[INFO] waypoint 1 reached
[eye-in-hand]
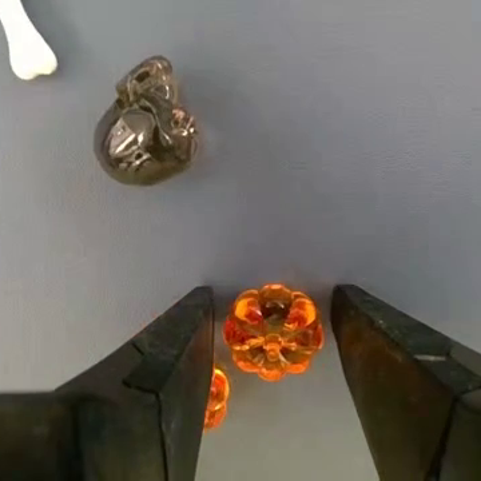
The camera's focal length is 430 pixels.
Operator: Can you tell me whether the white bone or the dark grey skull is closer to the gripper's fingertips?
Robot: The dark grey skull.
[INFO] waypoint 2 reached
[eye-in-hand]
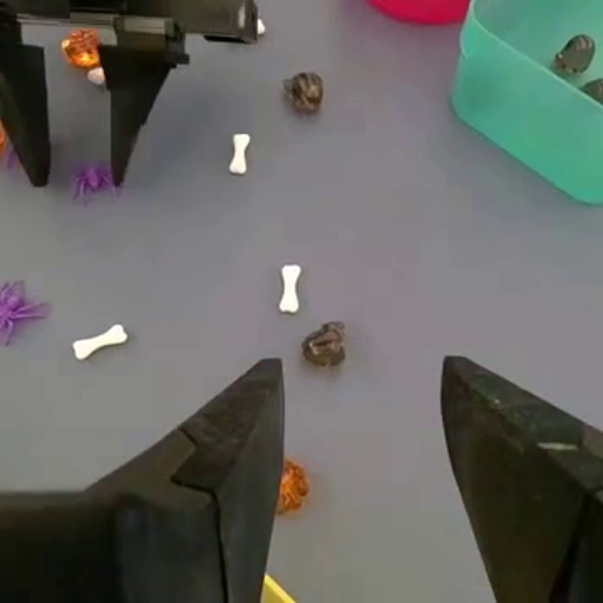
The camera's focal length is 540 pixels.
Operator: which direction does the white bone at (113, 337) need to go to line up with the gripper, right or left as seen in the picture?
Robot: Right.
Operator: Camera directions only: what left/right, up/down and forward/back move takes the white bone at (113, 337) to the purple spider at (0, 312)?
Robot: Left: 5.7 cm, then up: 1.2 cm, then forward: 0.4 cm.
